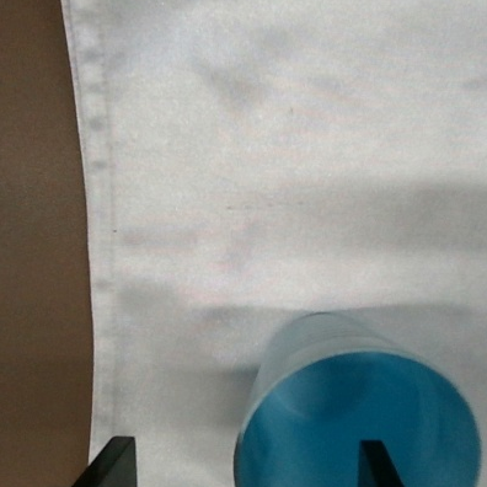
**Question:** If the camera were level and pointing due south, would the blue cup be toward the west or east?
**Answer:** west

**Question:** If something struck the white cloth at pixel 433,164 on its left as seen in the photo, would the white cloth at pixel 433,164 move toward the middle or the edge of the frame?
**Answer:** the edge

